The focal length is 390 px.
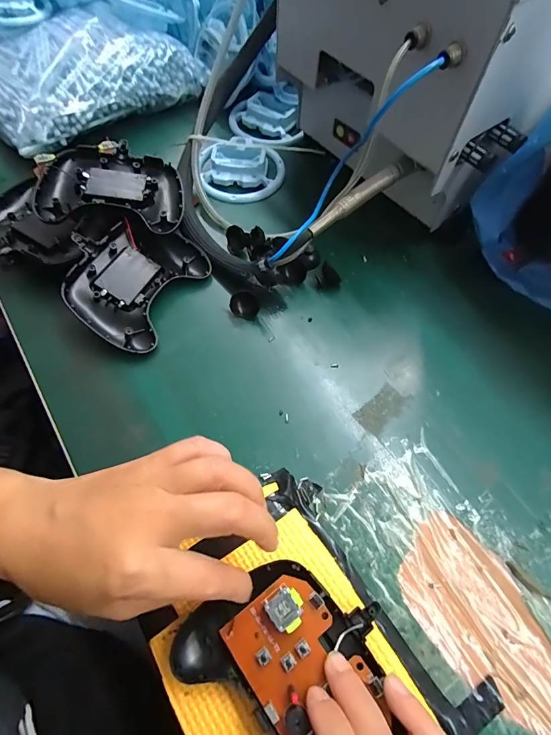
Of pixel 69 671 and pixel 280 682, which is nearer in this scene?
pixel 280 682

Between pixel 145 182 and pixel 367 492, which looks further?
pixel 145 182

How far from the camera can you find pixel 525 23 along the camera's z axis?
0.24 m

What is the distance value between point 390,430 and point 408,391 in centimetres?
3.9

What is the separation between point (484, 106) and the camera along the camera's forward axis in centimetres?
28.0

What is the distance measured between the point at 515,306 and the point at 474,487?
191 mm

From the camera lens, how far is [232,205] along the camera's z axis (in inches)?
16.77

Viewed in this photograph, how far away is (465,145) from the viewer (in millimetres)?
300

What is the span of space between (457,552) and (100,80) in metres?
0.58

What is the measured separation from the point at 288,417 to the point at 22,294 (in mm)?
276

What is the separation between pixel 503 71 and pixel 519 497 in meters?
0.30

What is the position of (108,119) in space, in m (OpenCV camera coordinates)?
(-0.199, -0.297, 0.462)

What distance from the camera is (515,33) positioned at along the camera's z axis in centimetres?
23.5

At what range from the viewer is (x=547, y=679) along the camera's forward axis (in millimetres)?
242

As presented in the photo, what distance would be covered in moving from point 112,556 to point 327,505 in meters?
0.16

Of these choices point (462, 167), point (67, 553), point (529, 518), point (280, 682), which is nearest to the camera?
point (67, 553)

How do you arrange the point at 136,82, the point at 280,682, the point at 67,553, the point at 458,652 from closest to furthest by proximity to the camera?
the point at 67,553, the point at 280,682, the point at 458,652, the point at 136,82

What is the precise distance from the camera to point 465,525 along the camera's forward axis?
27.8 cm

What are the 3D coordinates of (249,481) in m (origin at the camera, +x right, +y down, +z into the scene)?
(-0.014, 0.059, 0.200)

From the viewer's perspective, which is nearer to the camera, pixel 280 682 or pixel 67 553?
pixel 67 553

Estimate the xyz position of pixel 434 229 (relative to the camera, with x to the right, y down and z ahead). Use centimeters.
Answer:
(16.2, -14.1, 39.4)

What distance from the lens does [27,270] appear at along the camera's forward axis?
368 millimetres

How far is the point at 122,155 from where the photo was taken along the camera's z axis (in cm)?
38.2
